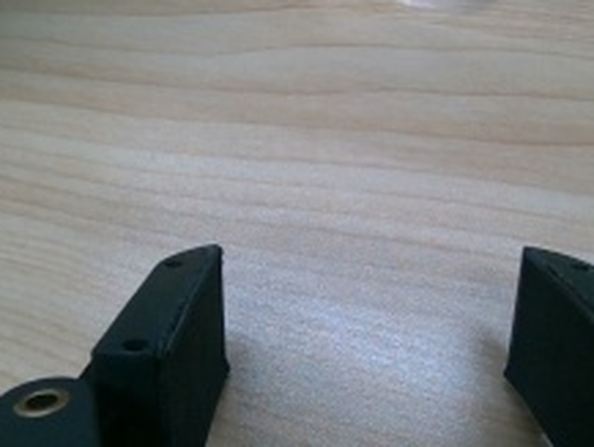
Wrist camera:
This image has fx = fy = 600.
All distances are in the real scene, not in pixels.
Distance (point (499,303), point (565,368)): 4.0 centimetres
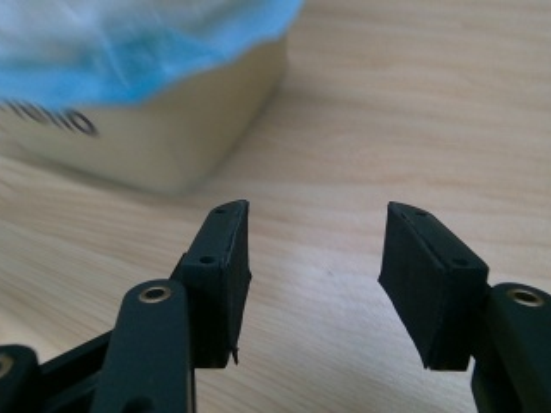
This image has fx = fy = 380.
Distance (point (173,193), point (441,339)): 15.5 centimetres
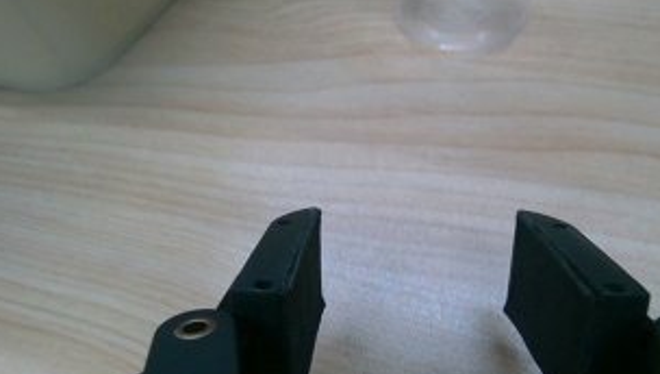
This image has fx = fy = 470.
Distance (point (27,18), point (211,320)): 14.4 centimetres
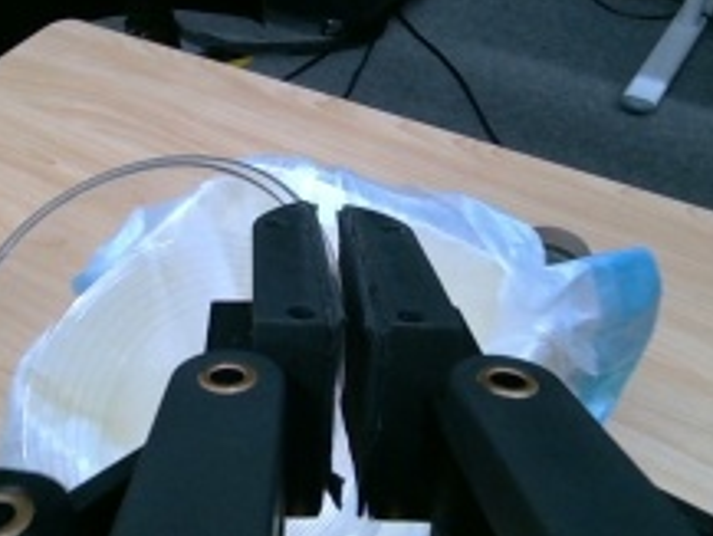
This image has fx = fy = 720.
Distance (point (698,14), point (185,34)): 122.6 centimetres
